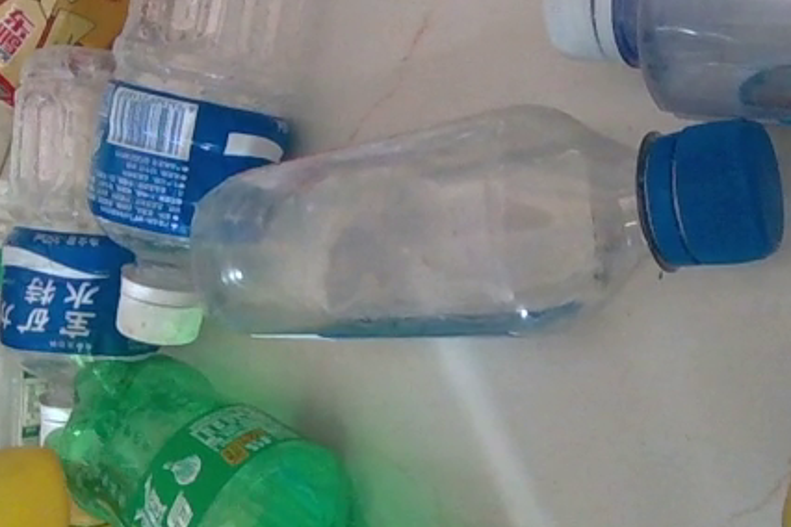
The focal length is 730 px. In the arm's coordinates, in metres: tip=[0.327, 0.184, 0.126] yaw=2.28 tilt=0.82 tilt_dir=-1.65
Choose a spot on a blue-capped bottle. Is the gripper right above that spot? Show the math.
Blue-capped bottle: pixel (500, 221)
Spot straight below the gripper: (694, 389)
Offset right in the image ≈ -0.026 m
Offset up in the image ≈ 0.040 m
Image right, in the arm's axes = (cos(yaw), sin(yaw)) = (cos(2.28), sin(2.28)) = (-0.651, 0.759)
Image up, in the arm's axes = (-sin(yaw), cos(yaw)) = (-0.759, -0.651)
Move = offset right × image right + offset up × image up = -0.026 × (-0.651, 0.759) + 0.040 × (-0.759, -0.651) = (-0.013, -0.046) m
Goal = tip + move = (0.327, 0.184) + (-0.013, -0.046) = (0.314, 0.138) m
Distance to move = √((-0.013)² + (-0.046)²) = 0.048 m
Lined up (within 0.02 m)? 0.048 ≥ 0.02, so no
